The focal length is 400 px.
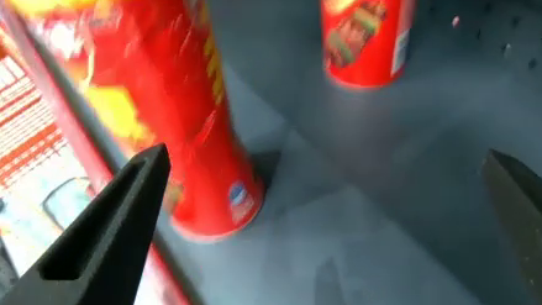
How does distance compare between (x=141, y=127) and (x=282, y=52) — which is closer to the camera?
(x=141, y=127)

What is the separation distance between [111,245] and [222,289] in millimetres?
179

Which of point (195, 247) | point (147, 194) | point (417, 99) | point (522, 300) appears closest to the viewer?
point (147, 194)

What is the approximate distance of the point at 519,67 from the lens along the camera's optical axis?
0.316m

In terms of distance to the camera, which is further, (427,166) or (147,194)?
(427,166)

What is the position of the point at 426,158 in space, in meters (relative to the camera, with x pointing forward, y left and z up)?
(0.292, -0.116, -0.005)

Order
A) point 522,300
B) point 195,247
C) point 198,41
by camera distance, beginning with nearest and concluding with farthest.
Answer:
point 198,41 → point 522,300 → point 195,247

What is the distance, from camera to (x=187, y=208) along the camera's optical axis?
0.233 meters

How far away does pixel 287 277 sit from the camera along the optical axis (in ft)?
0.825

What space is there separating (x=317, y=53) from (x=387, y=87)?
0.250 feet

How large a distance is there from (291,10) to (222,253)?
277 mm

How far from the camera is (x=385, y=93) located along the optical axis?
1.105 feet

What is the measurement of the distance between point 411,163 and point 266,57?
0.572 ft

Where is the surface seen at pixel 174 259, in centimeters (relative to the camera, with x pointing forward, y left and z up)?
(26.7, 6.3, -7.1)

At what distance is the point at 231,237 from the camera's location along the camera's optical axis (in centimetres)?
27.3

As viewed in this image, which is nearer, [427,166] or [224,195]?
[224,195]

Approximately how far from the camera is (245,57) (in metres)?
0.391

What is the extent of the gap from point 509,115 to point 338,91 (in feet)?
0.451

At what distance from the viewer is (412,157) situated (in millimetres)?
294

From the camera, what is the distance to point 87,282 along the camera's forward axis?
0.076 meters

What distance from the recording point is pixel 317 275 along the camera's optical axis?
249 millimetres

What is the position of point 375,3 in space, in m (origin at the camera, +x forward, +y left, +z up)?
(0.277, -0.073, 0.103)

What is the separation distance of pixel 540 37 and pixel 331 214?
0.669 feet
